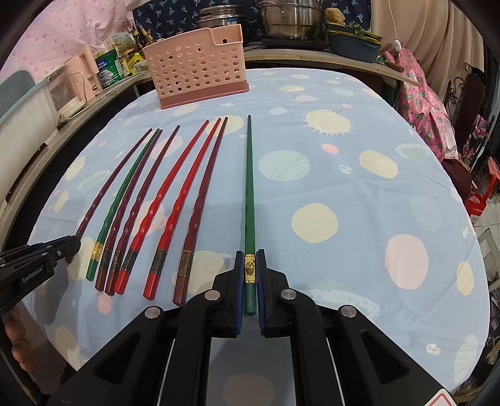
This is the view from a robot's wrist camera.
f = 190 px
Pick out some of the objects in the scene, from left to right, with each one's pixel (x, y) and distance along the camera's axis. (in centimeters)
- red chopstick: [125, 269], 12.8 cm
- red chopstick: [151, 285], 12.0 cm
- red chopstick: [180, 290], 11.7 cm
- pink plastic basket: [199, 64], 26.7 cm

